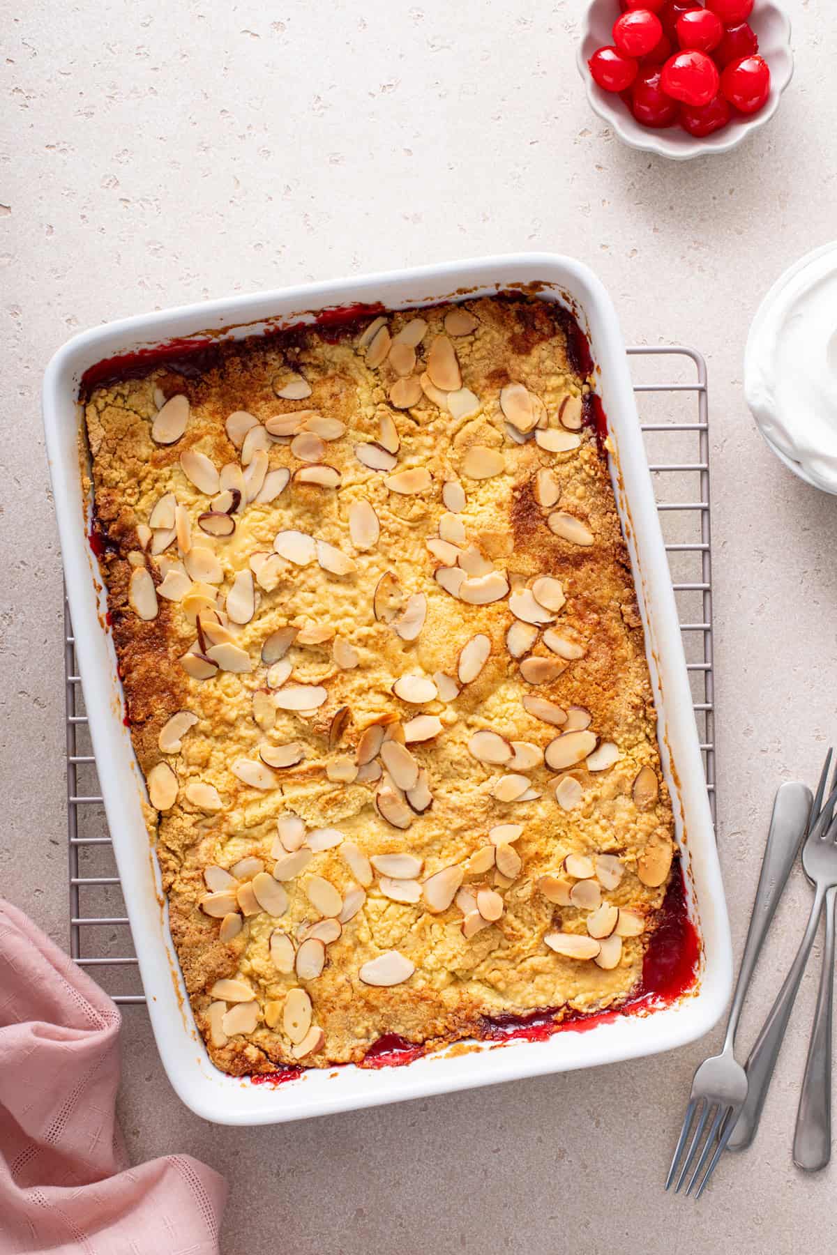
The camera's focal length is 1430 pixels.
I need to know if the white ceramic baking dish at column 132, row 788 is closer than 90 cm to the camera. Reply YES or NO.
YES.

